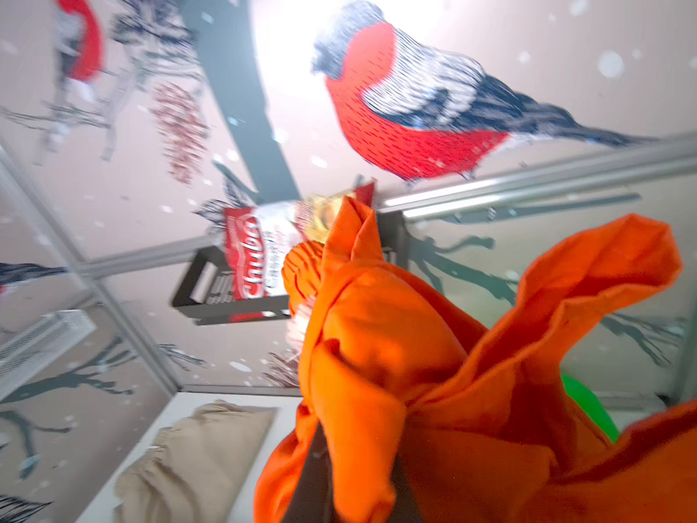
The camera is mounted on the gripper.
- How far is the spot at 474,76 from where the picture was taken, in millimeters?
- I'd estimate 374 millimeters.
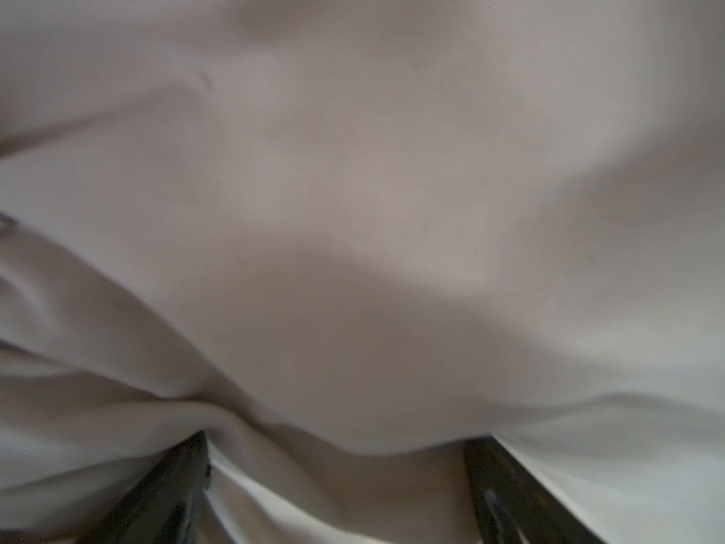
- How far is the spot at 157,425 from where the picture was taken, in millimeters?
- I'd estimate 77 millimeters.
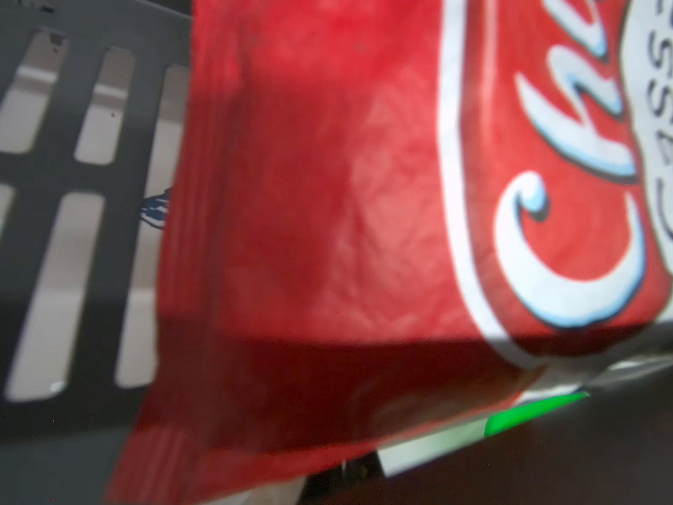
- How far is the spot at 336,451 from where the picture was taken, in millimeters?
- I'd estimate 74 millimeters.
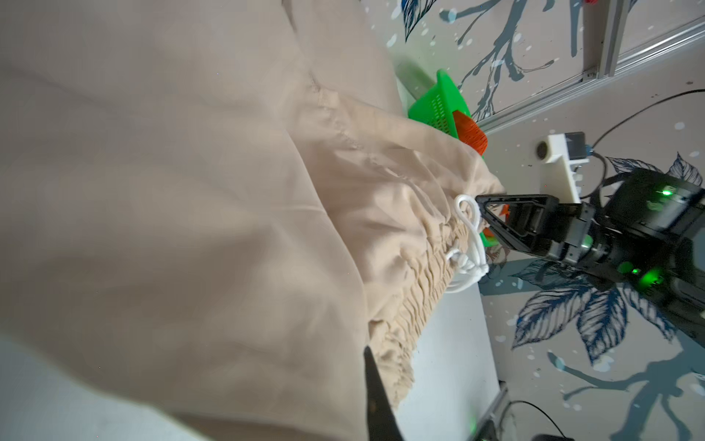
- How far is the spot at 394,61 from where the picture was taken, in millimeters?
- I'd estimate 618 millimeters.
